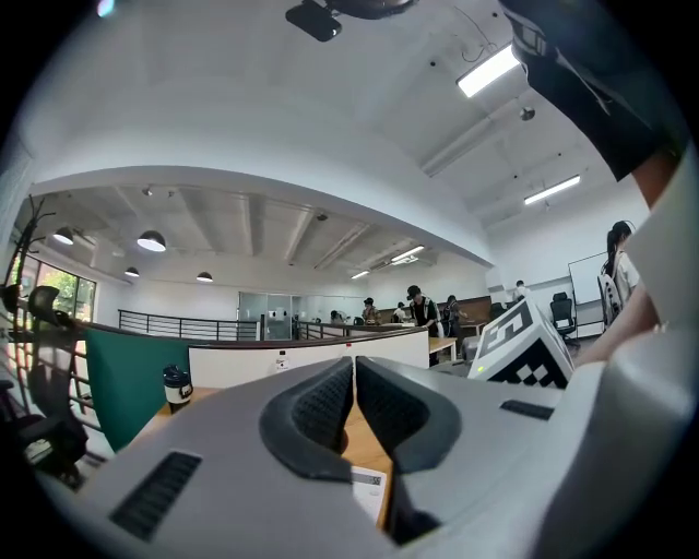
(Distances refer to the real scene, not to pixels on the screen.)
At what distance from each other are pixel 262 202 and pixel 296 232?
1.293m

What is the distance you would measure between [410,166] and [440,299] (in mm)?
3700

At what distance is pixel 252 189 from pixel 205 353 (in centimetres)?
116.7

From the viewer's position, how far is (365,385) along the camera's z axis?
0.091 metres

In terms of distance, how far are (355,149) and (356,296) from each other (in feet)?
13.999

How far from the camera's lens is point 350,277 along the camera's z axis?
17.719ft

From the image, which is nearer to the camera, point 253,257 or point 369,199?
point 369,199

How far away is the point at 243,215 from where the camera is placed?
337.3 cm

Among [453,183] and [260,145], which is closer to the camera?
[260,145]

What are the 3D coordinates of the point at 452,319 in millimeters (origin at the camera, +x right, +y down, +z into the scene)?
(2459, 1000, 3510)

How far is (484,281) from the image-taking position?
366.0cm

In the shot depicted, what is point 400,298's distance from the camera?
508.3 centimetres

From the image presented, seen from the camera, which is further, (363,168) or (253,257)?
(253,257)

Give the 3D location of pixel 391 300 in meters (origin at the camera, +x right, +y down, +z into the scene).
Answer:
(1.354, 0.753, 5.208)

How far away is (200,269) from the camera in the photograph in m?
3.947

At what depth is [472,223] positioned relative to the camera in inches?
113.80

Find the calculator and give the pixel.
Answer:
(369, 487)

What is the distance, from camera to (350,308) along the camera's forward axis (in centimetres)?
516.1
